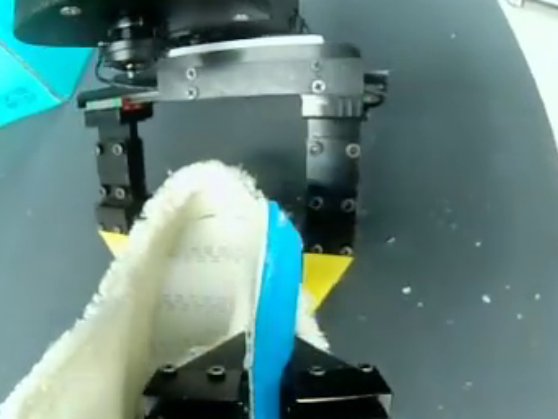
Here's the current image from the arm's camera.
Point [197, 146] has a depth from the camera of 20.4 cm.
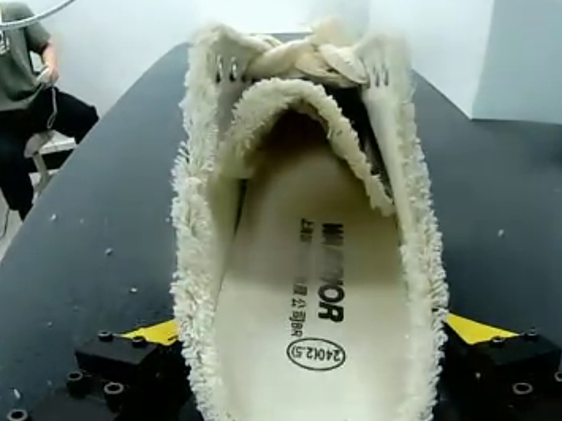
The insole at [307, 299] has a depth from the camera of 11.1 cm.
